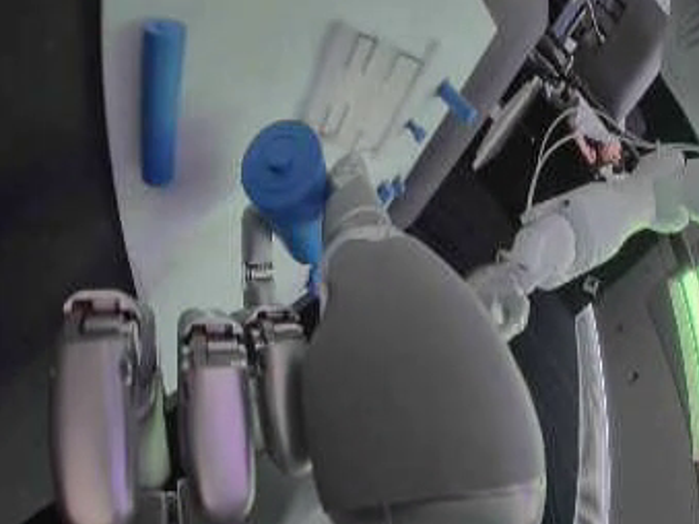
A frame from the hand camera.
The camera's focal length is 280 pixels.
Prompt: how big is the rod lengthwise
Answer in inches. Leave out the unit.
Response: 1.9

